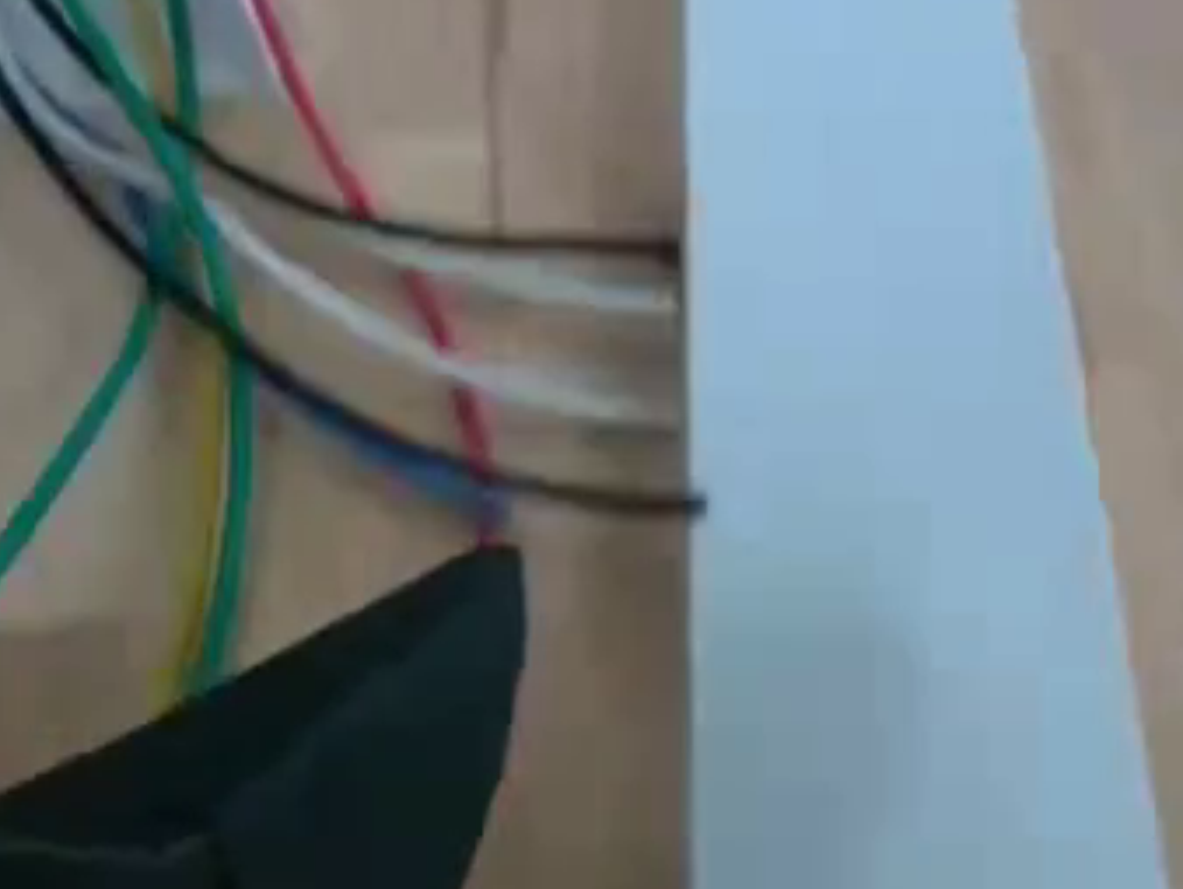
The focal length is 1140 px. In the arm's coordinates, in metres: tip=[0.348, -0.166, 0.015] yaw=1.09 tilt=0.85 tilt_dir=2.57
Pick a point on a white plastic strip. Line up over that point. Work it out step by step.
White plastic strip: at (929, 887)
Spot straight below the gripper: (832, 666)
Error right in the picture ≈ 0.010 m
Error up in the picture ≈ -0.023 m
Picture right, in the arm's axes = (cos(yaw), sin(yaw)) = (cos(1.09), sin(1.09)) = (0.462, 0.887)
Picture up, in the arm's axes = (-sin(yaw), cos(yaw)) = (-0.887, 0.462)
Move = error right × picture right + error up × picture up = 0.010 × (0.462, 0.887) + (-0.023) × (-0.887, 0.462) = (0.025, -0.002) m
New position = tip + move = (0.348, -0.166) + (0.025, -0.002) = (0.373, -0.168) m
Distance to move = √(0.025² + (-0.002)²) = 0.025 m
Lined up before the move (within 0.02 m)? 0.025 ≥ 0.02, so no
